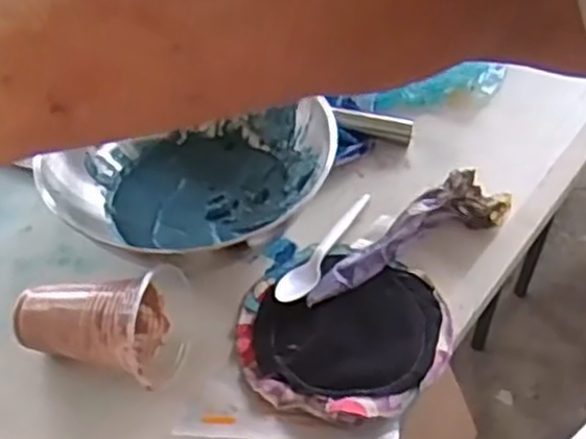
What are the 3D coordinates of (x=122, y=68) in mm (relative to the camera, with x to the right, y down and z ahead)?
(-41, -36, 193)

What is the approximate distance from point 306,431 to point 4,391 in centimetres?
23.6

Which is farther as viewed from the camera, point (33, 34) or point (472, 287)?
point (472, 287)

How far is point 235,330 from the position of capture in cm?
63.4

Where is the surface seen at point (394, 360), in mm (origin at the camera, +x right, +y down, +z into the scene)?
(77, 108, 593)

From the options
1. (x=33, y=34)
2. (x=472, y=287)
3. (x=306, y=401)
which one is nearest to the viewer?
(x=33, y=34)

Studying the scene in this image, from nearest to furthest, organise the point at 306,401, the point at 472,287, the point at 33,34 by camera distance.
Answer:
the point at 33,34 < the point at 306,401 < the point at 472,287

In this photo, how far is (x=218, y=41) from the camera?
0.203 metres

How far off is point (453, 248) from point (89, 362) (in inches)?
12.46

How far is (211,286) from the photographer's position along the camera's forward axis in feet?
2.165

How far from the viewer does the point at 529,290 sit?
5.185ft

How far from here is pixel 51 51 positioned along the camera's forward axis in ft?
0.602

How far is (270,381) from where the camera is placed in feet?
1.963

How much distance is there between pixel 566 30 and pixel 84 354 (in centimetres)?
45.6

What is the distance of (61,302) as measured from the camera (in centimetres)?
60.4

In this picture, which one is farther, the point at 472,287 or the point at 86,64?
the point at 472,287

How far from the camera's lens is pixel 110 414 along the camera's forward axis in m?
0.590

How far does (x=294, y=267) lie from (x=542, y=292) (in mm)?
1037

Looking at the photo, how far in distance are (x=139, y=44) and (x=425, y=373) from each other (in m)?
0.455

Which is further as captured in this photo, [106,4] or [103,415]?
[103,415]

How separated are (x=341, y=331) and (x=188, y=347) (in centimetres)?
12.4

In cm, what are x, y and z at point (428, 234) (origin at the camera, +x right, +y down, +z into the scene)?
(11.9, 1.3, 68.2)

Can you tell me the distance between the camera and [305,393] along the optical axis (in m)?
0.586
